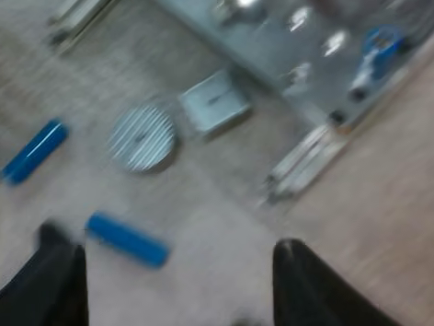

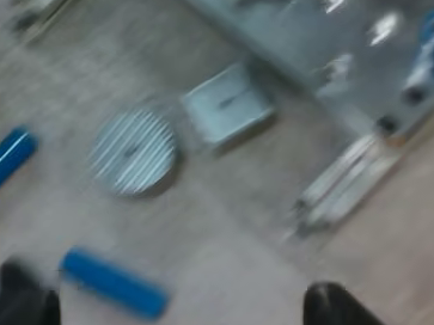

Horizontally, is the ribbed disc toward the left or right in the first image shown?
Left

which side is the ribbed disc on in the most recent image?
Left

